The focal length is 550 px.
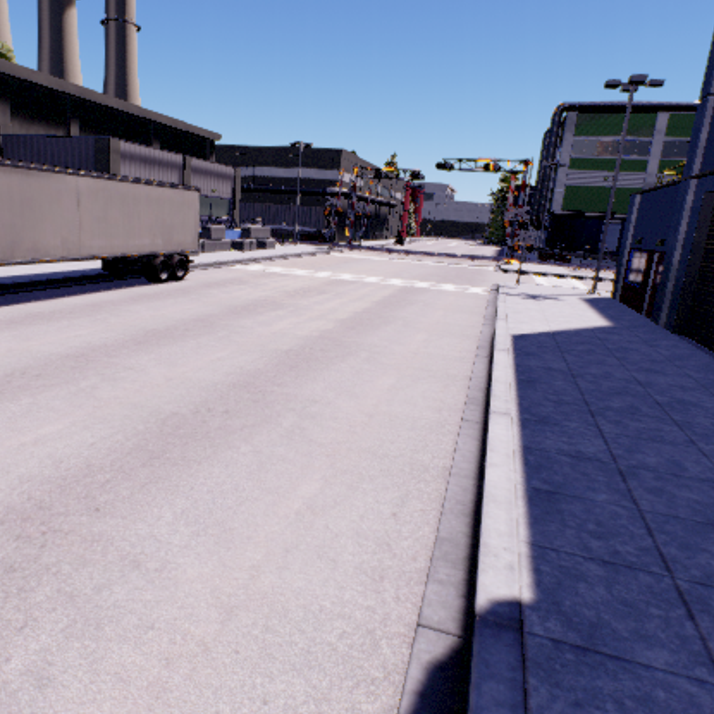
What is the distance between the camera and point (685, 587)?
4928 millimetres

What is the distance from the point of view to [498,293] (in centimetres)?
2620

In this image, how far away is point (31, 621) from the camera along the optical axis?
3.88 metres

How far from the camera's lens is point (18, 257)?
1465 centimetres

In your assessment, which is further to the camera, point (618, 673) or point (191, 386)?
point (191, 386)

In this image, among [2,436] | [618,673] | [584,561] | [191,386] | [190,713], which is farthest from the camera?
[191,386]

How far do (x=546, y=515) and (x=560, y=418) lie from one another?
11.2 feet

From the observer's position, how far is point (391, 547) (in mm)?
5421

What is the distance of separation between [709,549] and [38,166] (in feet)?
56.5

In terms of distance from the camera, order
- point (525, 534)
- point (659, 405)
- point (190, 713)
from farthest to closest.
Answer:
point (659, 405)
point (525, 534)
point (190, 713)

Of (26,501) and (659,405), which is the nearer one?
(26,501)

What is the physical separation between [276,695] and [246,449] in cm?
389

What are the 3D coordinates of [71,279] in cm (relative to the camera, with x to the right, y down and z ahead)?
(-1088, -295, 1986)

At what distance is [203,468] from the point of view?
657cm

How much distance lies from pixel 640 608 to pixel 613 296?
26086mm

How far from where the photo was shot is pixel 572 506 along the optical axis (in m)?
6.12

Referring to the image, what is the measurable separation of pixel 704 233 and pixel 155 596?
775 inches

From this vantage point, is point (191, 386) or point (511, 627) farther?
point (191, 386)

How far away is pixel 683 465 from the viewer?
763cm

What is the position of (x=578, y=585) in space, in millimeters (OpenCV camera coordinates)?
(1793, 1878, 4758)

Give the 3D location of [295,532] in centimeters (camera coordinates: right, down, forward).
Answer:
(-64, 175, 547)

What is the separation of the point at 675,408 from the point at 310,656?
8624 mm

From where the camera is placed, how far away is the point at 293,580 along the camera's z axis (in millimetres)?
4747
